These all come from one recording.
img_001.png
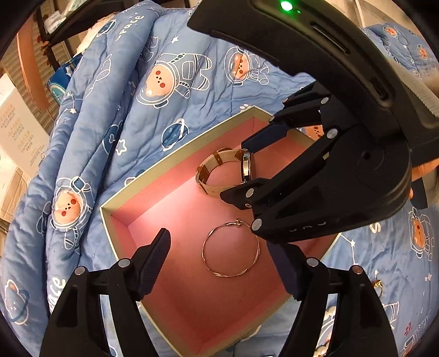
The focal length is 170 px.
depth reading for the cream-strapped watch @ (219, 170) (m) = 0.190
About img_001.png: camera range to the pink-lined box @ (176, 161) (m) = 0.157
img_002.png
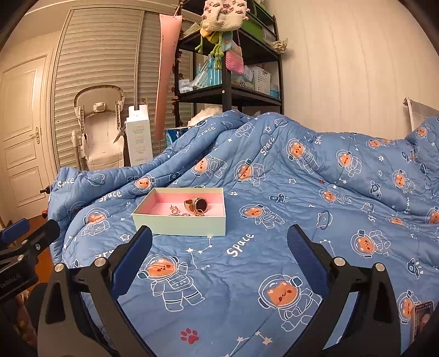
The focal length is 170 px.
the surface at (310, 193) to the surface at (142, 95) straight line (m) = 1.697
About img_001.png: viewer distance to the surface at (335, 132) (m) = 0.065
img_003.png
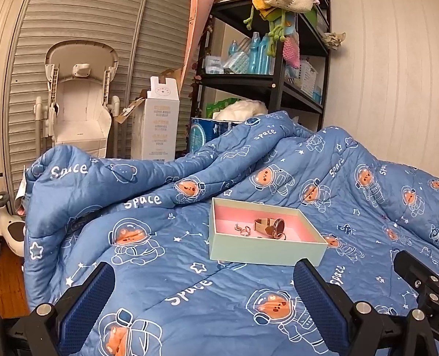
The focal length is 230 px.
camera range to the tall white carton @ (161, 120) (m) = 0.698
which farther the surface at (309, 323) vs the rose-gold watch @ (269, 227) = rose-gold watch @ (269, 227)
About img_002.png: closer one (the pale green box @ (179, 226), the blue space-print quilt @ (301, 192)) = pale green box
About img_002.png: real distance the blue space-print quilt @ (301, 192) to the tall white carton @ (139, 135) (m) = 0.702
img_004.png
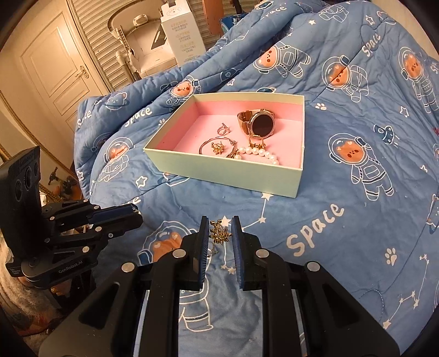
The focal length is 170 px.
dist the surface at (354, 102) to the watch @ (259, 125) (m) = 0.208
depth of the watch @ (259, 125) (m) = 0.223
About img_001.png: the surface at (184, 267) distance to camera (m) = 0.138
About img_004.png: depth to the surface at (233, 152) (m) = 0.231
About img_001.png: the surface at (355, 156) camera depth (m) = 0.048
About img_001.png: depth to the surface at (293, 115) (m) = 0.121
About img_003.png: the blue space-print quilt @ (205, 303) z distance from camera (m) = 0.234
